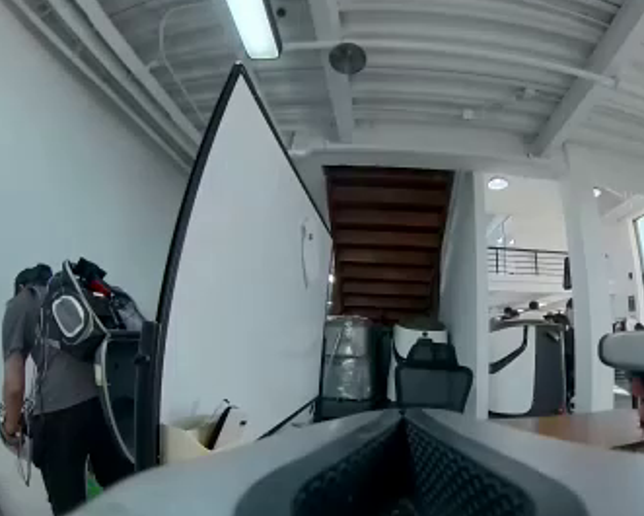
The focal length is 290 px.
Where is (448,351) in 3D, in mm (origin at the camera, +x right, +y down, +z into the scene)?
(786, 606, 1700)

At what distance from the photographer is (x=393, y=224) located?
3115 millimetres

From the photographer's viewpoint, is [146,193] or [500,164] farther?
[146,193]

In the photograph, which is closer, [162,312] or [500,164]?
[162,312]

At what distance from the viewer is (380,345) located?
3166mm

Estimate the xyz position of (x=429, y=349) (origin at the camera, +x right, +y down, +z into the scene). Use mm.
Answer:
(687, 612, 1794)

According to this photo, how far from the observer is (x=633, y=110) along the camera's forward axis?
134.8 centimetres

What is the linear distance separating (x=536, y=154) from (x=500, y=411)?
2.207 meters

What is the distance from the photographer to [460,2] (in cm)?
121.7

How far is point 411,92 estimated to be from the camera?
196.5cm

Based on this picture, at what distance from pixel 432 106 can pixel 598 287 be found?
1942mm

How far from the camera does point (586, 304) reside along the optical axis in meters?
1.629

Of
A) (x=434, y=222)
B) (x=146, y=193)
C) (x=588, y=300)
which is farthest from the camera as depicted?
(x=434, y=222)

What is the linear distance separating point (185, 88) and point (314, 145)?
1.205 metres

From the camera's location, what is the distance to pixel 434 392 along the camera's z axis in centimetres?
168.5

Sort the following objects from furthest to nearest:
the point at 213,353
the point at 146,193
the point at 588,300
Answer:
the point at 146,193
the point at 588,300
the point at 213,353

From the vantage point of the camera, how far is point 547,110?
1748 millimetres

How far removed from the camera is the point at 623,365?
0.137m

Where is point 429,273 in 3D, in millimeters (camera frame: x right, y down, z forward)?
(1301, 196, 3425)

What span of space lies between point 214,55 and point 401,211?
224.9 centimetres

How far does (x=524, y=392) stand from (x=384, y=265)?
83.54 inches

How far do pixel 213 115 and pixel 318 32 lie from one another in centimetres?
131.8

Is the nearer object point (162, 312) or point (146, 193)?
point (162, 312)
